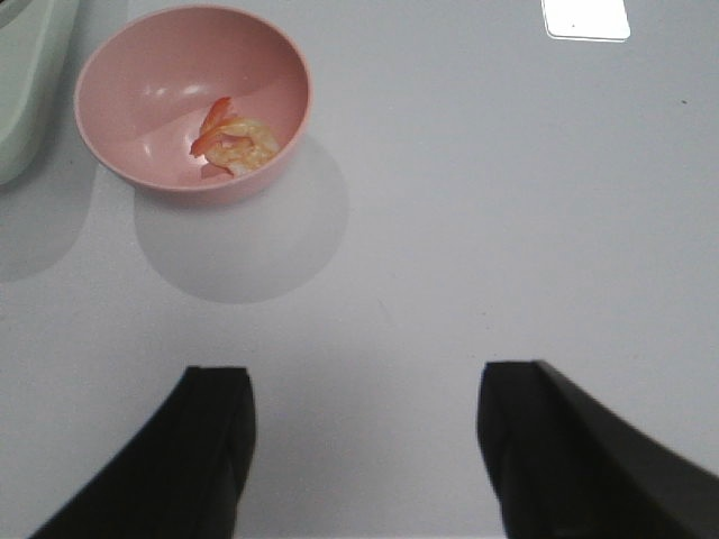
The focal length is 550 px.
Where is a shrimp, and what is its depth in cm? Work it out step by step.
Position in the image: (236, 143)
Edges: (217, 165), (252, 118)
Span in the image = sqrt((252 - 217)**2 + (165 - 118)**2) = 59 px
True span ~ 3.7 cm
Depth = focal length * true span / span in the image = 550 * 3.7 / 59 = 34.5 cm
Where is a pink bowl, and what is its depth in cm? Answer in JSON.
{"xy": [148, 87], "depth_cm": 35.3}
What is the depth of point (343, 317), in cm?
33.2
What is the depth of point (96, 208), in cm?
35.2
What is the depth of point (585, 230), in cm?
36.5
